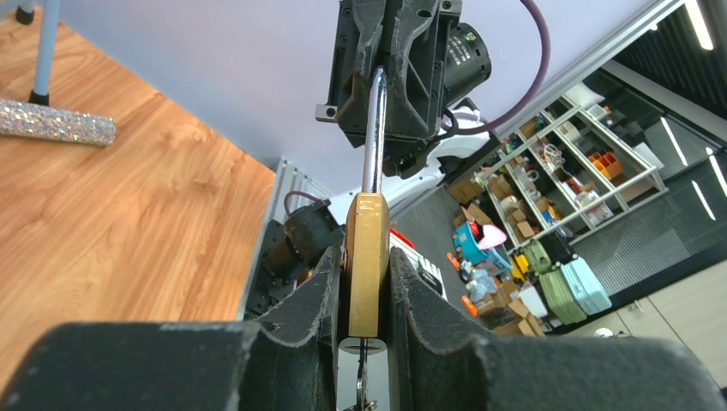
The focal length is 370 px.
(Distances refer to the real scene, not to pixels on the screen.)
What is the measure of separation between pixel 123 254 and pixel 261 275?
0.630 feet

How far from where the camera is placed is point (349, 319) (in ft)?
0.357

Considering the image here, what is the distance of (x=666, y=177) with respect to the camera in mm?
3893

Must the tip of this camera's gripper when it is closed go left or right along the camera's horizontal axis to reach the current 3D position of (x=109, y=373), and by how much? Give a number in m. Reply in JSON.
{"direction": "left", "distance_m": 0.021}

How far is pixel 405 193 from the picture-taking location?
0.566 m

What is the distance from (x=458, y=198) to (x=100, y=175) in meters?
4.789

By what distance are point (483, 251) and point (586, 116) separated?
7.187 ft

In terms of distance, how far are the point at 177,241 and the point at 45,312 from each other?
173mm

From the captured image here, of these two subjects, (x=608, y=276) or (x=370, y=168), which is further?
(x=608, y=276)

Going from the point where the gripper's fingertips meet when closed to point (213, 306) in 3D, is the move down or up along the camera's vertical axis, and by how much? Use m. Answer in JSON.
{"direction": "down", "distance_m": 0.111}

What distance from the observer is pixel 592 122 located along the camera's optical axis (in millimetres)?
4346

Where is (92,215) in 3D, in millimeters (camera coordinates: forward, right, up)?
(441, -335, -8)

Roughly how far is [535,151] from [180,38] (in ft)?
15.935

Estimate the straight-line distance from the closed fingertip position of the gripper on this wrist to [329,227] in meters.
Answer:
0.392

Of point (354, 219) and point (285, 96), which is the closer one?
point (354, 219)

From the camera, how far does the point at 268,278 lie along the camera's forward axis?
58.3cm

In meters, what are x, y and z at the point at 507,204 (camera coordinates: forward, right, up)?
(4.662, 1.724, 0.060)

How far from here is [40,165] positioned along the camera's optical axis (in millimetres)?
430

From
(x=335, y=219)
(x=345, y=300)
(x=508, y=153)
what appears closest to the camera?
(x=345, y=300)

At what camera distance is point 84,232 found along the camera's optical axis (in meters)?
0.423

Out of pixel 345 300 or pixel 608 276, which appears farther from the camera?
pixel 608 276

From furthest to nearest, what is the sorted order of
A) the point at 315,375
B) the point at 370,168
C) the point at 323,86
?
the point at 323,86 > the point at 370,168 > the point at 315,375

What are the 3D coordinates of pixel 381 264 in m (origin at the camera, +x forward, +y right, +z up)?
(0.118, 0.004, -0.017)

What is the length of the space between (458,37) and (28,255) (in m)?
0.462

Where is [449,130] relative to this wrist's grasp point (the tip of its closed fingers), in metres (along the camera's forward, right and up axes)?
(0.283, 0.094, 0.109)

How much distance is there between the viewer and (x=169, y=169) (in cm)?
57.3

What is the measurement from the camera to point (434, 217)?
4103mm
